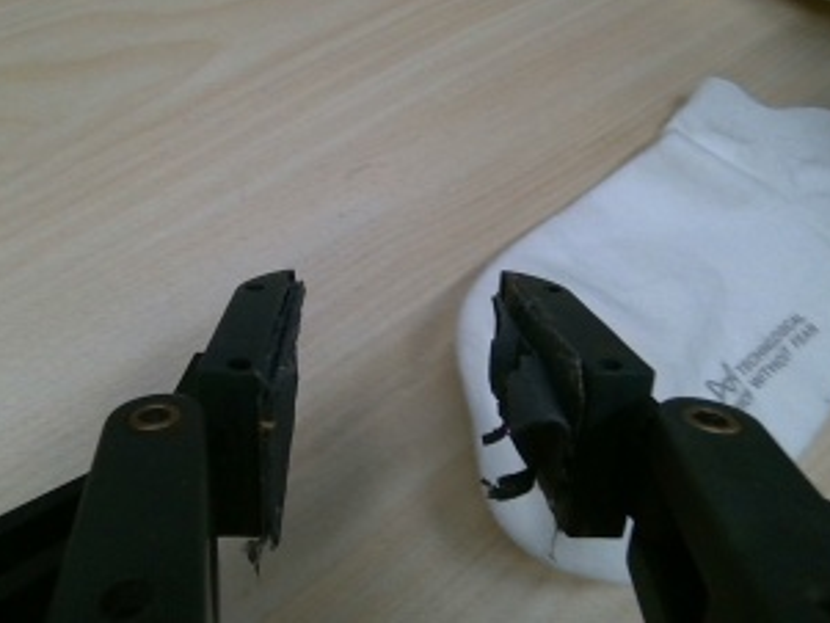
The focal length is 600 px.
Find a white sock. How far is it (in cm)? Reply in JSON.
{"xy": [743, 252], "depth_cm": 17.0}
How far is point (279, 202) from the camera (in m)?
0.154
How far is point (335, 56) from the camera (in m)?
0.182
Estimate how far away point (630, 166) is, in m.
0.171
